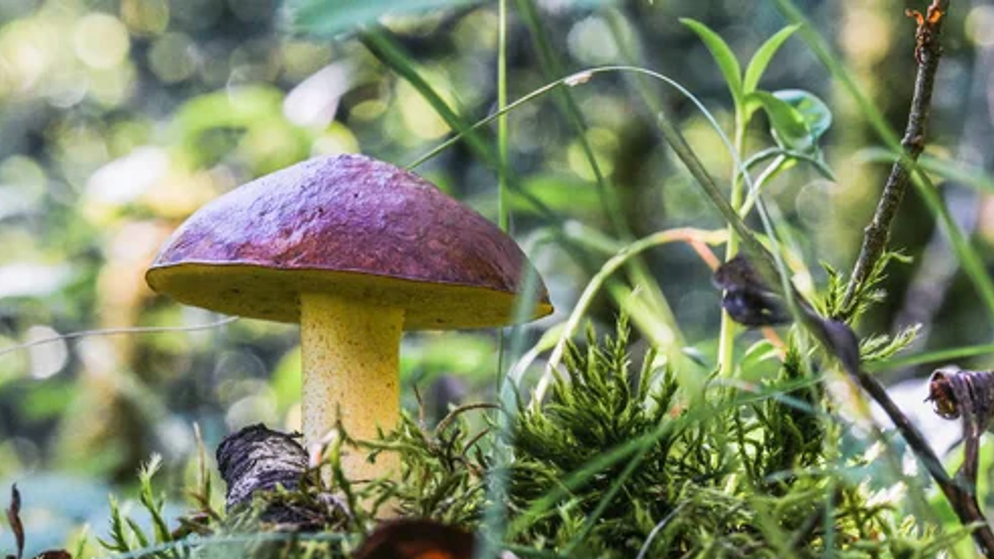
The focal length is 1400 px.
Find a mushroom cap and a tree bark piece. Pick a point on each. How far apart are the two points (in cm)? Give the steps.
Mushroom cap: at (344, 249), depth ~ 25.8 cm
Tree bark piece: at (259, 463), depth ~ 27.0 cm
Gap in the image plane ~ 4.3 cm
Depth gap = 27.0 - 25.8 = 1.2 cm
Straight-line distance = sqrt(gap in the image plane**2 + depth gap**2) = sqrt(4.3**2 + 1.2**2) = 4.5 cm
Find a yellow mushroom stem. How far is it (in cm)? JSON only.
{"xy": [350, 376], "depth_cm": 29.3}
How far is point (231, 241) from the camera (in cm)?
26.5
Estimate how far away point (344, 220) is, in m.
0.261
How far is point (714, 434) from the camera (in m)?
0.263
